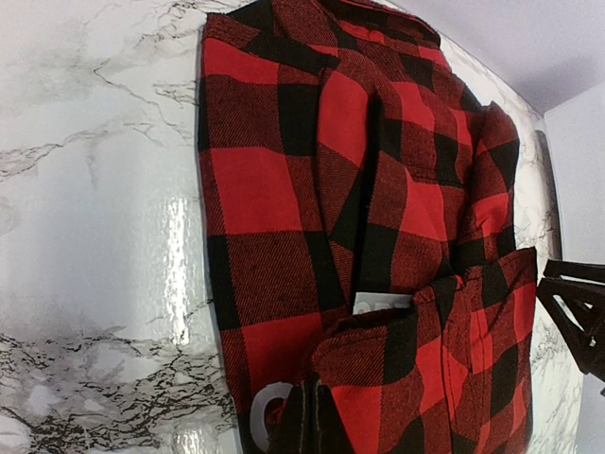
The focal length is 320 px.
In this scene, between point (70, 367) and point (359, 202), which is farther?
point (359, 202)

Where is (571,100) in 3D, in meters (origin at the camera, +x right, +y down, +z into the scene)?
(0.391, -0.197, 0.334)

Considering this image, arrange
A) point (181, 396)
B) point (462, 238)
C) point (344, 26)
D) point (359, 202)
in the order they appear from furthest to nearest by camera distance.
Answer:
point (462, 238) > point (344, 26) > point (359, 202) > point (181, 396)

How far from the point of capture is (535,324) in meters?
0.294

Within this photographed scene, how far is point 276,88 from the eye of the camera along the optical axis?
14.4 centimetres

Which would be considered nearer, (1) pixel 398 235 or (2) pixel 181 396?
(2) pixel 181 396

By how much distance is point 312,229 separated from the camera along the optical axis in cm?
14.4

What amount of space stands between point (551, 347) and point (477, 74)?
365mm

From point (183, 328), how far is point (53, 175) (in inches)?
3.36

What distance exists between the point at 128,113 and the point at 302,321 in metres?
0.122

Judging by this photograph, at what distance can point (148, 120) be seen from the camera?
126 mm

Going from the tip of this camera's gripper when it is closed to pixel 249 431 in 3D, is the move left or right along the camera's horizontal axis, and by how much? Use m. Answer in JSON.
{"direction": "left", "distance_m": 0.028}

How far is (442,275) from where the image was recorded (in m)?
0.180

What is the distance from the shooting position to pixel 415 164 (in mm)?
189

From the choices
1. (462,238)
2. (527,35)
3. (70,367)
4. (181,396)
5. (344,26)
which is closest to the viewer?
(70,367)

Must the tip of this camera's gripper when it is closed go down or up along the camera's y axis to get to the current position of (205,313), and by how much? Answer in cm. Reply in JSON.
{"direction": "up", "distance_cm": 1.9}

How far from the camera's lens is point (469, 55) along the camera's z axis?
1.028ft

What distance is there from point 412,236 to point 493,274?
0.082 meters

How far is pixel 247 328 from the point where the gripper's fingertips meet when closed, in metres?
0.045

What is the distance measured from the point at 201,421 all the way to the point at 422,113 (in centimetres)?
21.5

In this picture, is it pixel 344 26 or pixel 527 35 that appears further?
pixel 527 35

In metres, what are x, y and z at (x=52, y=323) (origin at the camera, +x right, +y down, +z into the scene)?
(-0.100, 0.035, 0.094)

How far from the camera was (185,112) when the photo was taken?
135mm

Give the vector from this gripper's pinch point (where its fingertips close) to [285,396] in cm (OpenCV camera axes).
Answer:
(-1.0, 1.4, 2.7)

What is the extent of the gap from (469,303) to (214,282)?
145mm

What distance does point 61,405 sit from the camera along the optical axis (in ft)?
0.290

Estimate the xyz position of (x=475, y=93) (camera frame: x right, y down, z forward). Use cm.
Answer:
(18.2, -15.3, 29.3)
